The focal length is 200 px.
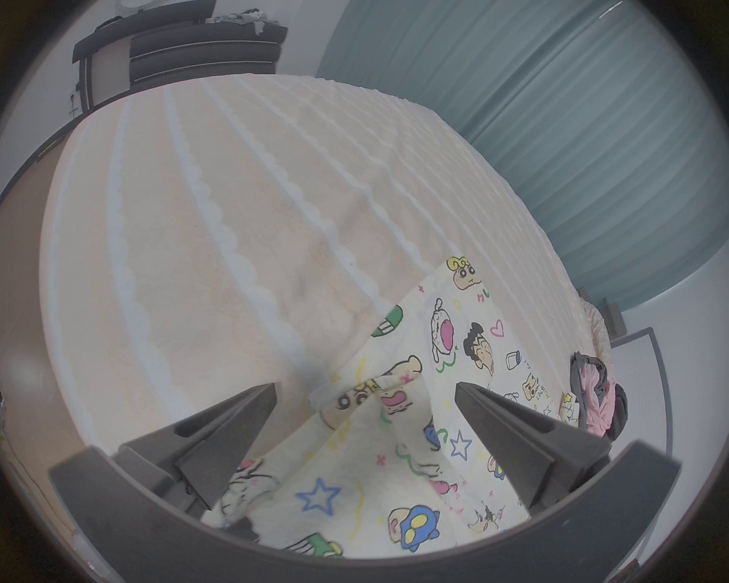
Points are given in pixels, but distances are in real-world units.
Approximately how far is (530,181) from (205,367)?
1.578 meters

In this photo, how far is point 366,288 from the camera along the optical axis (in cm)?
16.2

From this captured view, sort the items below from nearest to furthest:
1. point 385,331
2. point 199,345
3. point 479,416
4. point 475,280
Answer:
point 479,416, point 199,345, point 385,331, point 475,280

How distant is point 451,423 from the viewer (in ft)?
0.468

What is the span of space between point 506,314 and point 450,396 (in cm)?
18.1

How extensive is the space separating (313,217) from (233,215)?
67mm

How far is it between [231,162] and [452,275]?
0.864 ft

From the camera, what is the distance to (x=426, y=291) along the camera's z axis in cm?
18.9

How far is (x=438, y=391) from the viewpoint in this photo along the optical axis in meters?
0.150

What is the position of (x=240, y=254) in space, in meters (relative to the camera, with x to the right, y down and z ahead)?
(-0.086, -0.026, 0.124)

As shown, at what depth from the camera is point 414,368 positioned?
14.8 centimetres

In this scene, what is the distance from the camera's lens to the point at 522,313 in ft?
0.935

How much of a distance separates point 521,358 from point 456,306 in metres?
0.153

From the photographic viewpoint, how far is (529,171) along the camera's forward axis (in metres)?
0.870

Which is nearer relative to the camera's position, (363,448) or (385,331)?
(363,448)

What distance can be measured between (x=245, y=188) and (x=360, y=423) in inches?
7.98

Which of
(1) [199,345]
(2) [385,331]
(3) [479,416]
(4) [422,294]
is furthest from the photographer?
(4) [422,294]

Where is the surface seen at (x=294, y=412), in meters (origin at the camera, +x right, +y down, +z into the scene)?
(-0.040, 0.071, 0.102)

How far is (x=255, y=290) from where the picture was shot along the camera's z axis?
0.121 m

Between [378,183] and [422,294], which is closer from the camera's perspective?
[422,294]

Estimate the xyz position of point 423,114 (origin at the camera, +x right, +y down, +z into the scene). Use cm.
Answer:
(26.4, -77.1, 65.8)

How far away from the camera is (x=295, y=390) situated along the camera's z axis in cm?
10.8

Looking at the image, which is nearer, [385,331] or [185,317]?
[185,317]
